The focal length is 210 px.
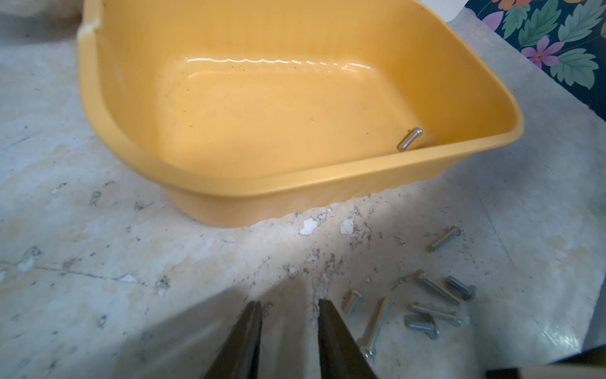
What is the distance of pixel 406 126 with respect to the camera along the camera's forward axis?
0.679 feet

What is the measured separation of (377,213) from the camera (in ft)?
0.520

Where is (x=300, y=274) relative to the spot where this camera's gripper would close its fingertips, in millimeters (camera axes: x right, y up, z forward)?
(4, 4, 29)

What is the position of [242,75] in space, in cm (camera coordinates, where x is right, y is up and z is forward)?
(-4.4, 9.1, 18.0)

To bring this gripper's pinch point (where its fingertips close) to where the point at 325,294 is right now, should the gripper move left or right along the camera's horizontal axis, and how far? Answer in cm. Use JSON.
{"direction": "right", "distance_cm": 1.8}

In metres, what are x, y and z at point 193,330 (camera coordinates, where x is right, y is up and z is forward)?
(-0.048, -0.063, 0.101)

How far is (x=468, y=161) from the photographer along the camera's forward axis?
0.217 meters

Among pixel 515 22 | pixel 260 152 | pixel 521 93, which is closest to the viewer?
pixel 260 152

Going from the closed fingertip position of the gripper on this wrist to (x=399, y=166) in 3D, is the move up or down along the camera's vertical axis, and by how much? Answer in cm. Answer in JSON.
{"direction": "up", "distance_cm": 5.9}

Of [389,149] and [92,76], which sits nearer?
[92,76]

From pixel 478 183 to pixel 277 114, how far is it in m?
0.202

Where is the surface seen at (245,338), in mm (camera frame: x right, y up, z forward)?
(-16, -46, 69)

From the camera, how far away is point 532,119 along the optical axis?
299 millimetres

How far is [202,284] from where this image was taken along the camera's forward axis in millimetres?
110

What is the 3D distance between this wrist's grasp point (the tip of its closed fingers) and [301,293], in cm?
2.6

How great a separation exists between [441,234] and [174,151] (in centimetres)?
20.2

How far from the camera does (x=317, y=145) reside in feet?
0.552

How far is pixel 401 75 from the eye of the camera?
0.211 meters

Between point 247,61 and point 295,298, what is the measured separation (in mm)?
180

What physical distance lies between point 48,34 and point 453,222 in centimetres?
34.0

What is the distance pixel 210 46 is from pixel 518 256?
0.981ft

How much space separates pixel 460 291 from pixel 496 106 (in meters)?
0.124

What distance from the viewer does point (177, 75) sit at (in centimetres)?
16.1

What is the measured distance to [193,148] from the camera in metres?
0.140

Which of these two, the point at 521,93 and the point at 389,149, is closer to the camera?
the point at 389,149

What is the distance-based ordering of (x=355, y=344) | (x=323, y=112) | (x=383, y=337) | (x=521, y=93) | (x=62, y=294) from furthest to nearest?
(x=521, y=93) → (x=323, y=112) → (x=383, y=337) → (x=62, y=294) → (x=355, y=344)

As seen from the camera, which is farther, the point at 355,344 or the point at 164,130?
the point at 164,130
